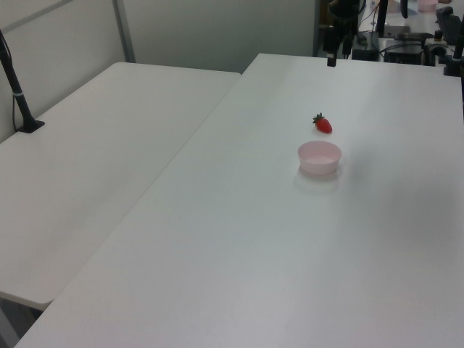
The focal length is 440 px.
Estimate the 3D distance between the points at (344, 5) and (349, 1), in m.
0.01
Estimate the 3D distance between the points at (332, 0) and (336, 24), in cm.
5.5
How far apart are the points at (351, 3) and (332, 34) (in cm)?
8.1
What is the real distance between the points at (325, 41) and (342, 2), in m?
0.09
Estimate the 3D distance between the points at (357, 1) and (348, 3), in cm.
2.4
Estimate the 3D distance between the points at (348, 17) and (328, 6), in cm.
5.5
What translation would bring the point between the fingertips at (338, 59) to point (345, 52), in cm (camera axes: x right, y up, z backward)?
2.4, 2.6, -2.6
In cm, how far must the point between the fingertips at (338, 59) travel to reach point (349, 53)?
4.5
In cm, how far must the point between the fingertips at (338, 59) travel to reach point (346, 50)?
4.5
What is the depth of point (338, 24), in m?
1.06
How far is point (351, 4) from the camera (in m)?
1.03
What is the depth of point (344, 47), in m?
1.17
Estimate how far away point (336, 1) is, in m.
1.04
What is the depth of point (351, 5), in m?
1.03
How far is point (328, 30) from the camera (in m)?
1.05
